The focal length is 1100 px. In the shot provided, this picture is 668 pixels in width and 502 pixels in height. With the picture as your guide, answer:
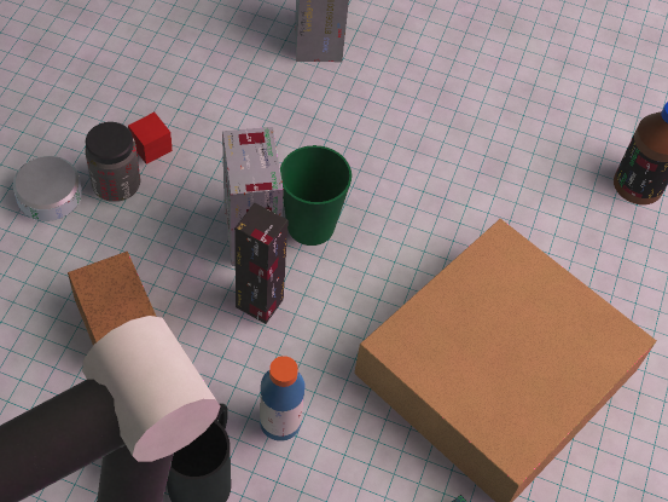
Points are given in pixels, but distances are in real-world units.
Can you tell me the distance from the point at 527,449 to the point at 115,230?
58.2 centimetres

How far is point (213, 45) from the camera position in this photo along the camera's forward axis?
5.215 ft

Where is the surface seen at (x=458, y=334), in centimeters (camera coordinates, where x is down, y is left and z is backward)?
(9.5, -14.2, -127.5)

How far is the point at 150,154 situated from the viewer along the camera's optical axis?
1.457 meters

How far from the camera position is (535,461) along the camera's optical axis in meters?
1.199

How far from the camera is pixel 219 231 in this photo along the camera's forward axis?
142.0 centimetres

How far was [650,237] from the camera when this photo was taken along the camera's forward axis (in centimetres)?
146.0

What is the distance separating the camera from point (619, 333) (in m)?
1.290

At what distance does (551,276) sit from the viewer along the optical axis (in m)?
1.325

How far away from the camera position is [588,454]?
1292 mm

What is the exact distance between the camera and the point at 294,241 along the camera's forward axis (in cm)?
142.0

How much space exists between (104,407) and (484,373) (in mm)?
605

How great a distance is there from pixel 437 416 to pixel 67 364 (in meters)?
0.442

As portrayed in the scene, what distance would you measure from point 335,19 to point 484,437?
0.622m

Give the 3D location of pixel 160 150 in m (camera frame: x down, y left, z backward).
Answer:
(-0.134, 0.233, -1.465)

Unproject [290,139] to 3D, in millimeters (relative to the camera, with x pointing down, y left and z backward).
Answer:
(-152, 60, -1507)
